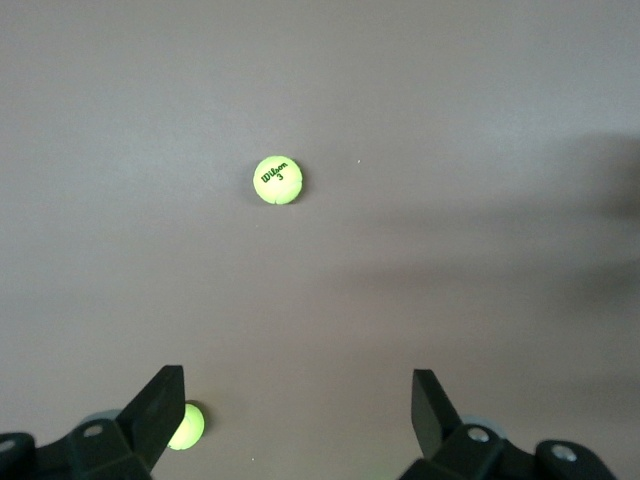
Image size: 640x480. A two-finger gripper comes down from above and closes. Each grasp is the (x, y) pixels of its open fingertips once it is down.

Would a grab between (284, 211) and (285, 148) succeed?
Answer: Yes

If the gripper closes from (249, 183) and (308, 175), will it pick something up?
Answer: Yes

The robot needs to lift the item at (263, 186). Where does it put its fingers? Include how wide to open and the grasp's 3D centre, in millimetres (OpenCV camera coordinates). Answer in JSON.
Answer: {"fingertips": [[278, 149], [279, 210]], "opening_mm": 86, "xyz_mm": [-63, -92, 556]}

